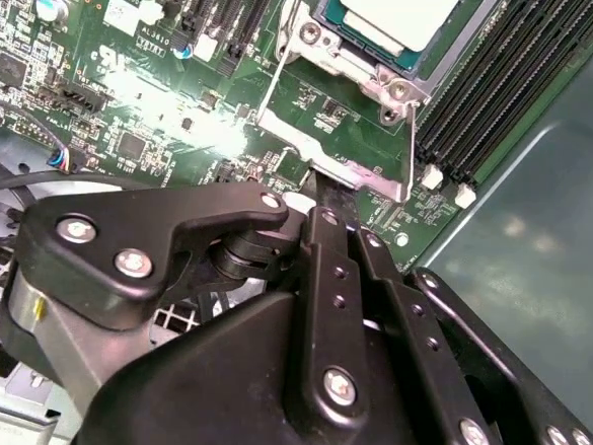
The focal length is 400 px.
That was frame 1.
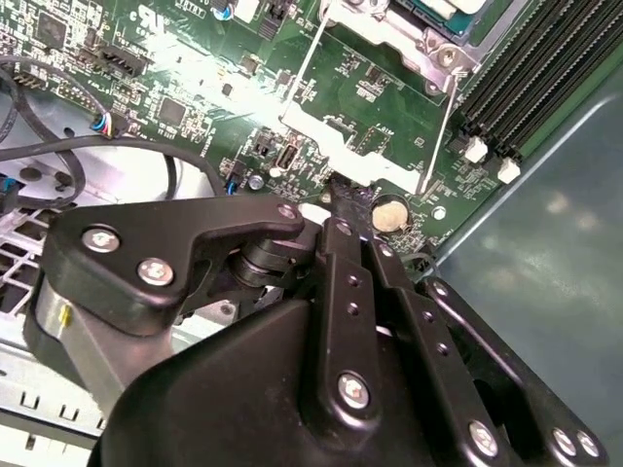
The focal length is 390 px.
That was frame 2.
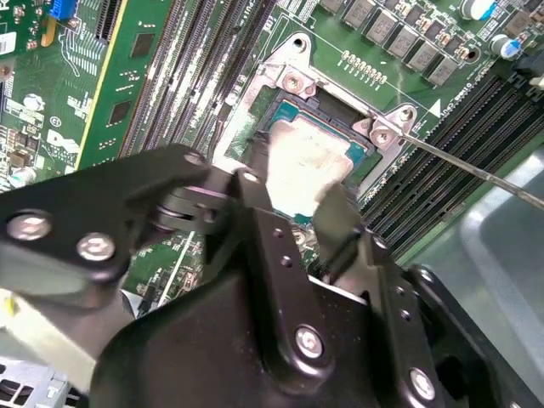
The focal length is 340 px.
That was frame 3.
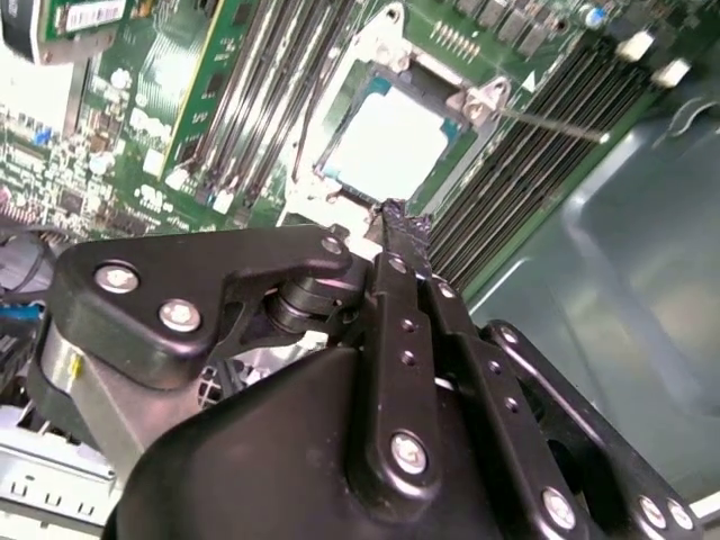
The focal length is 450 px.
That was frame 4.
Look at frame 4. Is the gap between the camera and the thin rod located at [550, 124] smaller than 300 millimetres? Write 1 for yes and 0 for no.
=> 1
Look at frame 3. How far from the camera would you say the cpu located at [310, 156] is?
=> 154 millimetres
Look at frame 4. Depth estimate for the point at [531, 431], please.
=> 79 millimetres
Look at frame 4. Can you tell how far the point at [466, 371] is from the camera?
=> 92 millimetres
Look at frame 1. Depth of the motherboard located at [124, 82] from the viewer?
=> 179 millimetres
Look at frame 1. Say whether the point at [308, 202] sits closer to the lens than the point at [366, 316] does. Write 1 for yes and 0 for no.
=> 0
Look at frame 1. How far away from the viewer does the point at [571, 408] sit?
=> 124 millimetres
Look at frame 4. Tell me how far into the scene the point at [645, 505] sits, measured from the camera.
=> 79 millimetres
